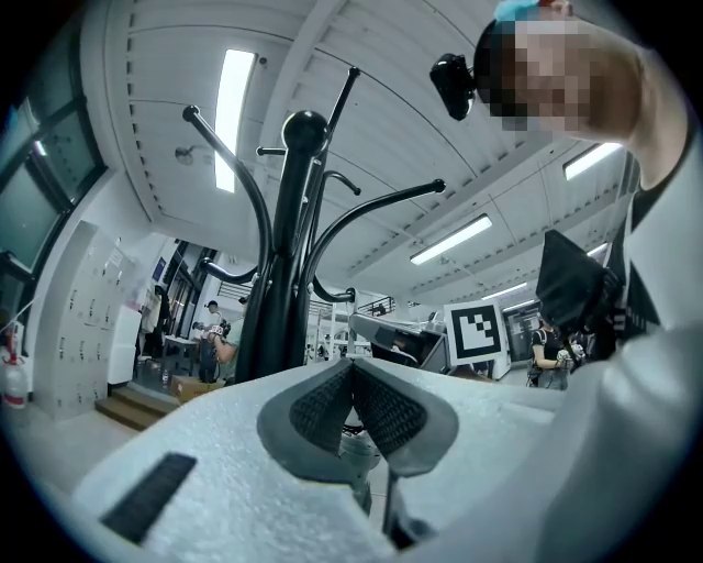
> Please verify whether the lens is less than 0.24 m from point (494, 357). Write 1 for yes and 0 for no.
1
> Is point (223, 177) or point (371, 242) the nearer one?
point (223, 177)
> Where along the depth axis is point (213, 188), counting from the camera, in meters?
1.55
